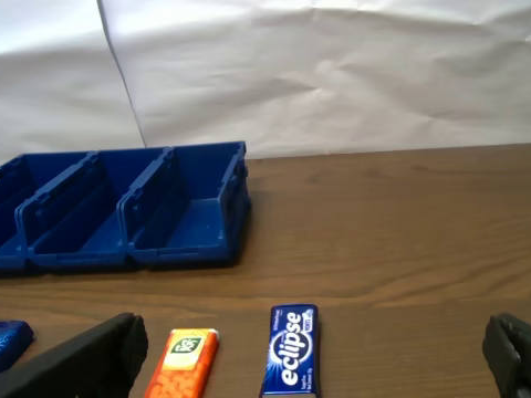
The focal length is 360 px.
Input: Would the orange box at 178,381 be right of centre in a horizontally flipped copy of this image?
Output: yes
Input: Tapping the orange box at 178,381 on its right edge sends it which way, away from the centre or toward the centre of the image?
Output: away from the centre
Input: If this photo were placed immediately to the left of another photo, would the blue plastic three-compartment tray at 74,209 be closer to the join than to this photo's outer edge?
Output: no
